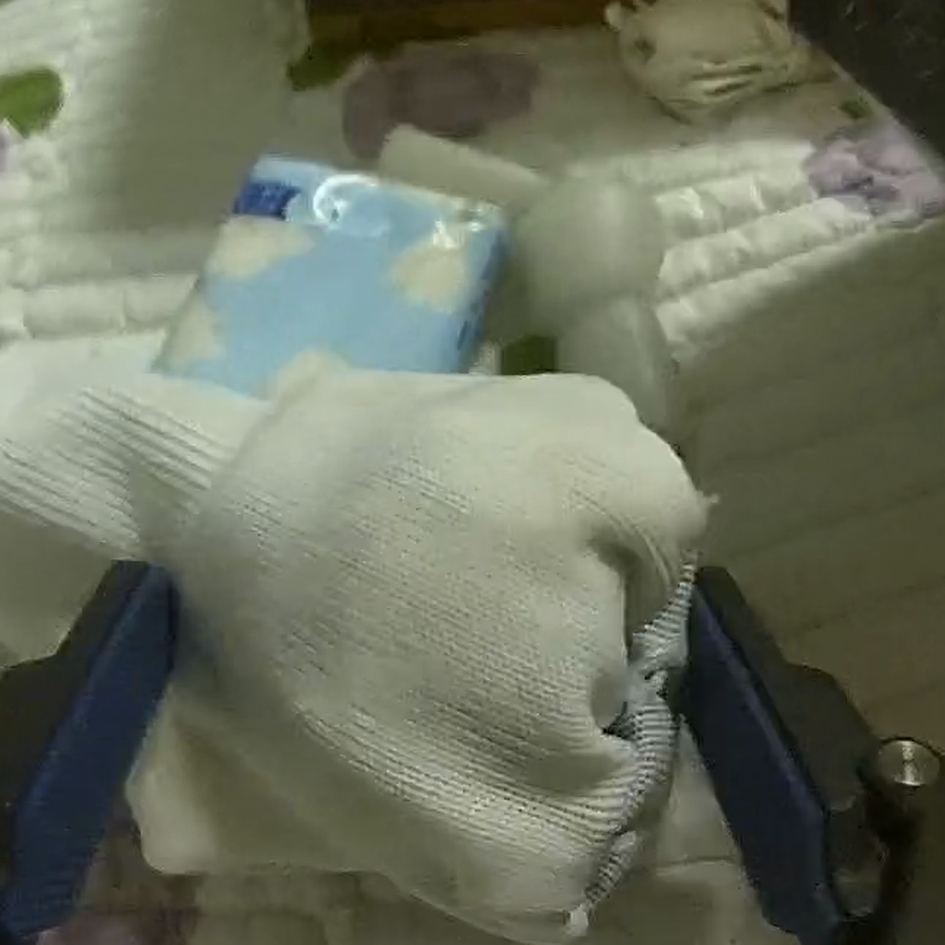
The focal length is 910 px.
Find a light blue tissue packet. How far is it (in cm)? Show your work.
Pixel: (334, 276)
Endpoints: (208, 258), (481, 332)
Size in pixels = √((481 − 208)² + (332 − 258)²) = 283 px
Real size ≈ 5.3 cm
Distance = focal length × real size / size in pixels = 910 × 5.3 / 283 = 17.0 cm
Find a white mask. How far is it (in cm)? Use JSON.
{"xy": [699, 41], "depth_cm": 19.2}
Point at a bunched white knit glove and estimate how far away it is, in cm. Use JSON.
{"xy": [422, 613], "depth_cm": 8.5}
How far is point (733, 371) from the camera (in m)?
0.151
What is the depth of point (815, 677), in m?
0.084
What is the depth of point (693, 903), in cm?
10.4
